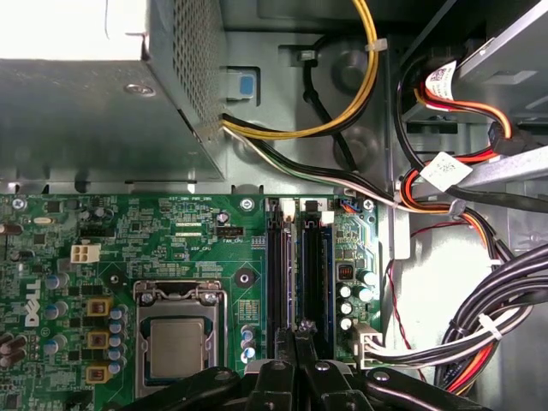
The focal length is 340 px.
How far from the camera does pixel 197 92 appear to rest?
0.11 meters

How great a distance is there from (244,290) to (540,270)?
0.14 meters

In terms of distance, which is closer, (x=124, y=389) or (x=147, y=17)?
(x=147, y=17)

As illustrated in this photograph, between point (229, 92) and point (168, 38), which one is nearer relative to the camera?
point (168, 38)

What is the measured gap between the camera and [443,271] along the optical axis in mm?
220

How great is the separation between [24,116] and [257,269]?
0.452 feet

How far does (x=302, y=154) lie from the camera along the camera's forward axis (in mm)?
215

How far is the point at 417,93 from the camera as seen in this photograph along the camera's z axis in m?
0.17

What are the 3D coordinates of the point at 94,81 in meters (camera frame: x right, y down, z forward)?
(-0.037, -0.027, 0.070)

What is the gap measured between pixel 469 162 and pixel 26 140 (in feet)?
0.58

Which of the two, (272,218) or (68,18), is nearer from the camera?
(68,18)

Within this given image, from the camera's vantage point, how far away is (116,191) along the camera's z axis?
0.20 metres

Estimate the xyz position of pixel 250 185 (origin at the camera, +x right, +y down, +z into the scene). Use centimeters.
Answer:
(-1.4, -1.5, 21.2)

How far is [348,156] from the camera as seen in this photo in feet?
0.70

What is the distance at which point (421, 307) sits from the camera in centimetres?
21.6

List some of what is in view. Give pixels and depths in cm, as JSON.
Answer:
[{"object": "processor socket", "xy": [175, 347], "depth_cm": 18.9}, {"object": "power supply", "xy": [86, 112], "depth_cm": 8.8}]

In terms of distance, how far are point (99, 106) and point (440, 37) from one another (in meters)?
0.16

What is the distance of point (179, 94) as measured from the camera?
0.09 metres
